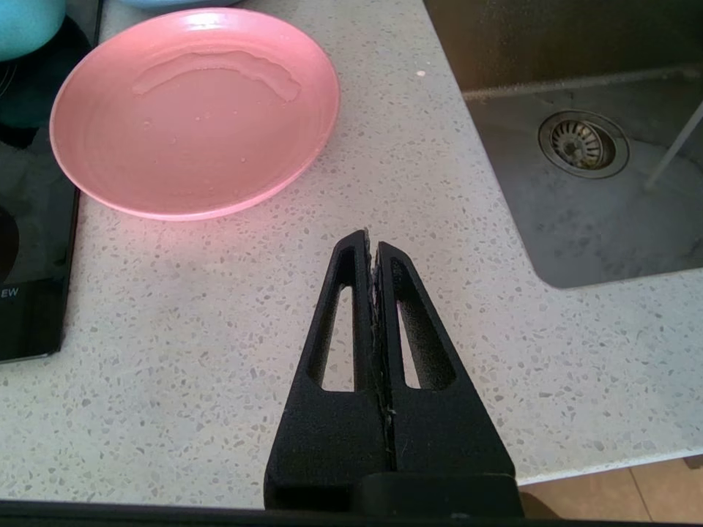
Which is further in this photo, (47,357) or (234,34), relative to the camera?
(234,34)

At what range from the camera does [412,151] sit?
0.34 m

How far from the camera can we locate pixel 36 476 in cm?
23.6

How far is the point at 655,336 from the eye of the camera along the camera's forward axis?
0.29 meters

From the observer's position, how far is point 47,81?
377mm

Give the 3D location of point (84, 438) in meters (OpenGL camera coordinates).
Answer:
(-0.145, -0.095, -0.246)

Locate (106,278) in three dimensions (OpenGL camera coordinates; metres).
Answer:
(-0.155, -0.009, -0.290)

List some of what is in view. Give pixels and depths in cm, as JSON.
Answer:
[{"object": "salmon-pink plate", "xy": [195, 109], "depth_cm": 36.2}]

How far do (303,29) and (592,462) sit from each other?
376mm

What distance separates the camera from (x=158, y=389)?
10.23 inches

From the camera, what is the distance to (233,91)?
372 millimetres

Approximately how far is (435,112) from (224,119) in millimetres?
159

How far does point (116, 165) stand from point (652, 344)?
0.36 meters

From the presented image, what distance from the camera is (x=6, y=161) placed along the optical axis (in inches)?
13.20

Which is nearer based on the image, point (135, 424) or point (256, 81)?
point (135, 424)

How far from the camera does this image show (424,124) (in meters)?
0.35

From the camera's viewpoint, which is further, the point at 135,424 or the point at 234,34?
the point at 234,34

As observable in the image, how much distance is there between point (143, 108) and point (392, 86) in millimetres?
193
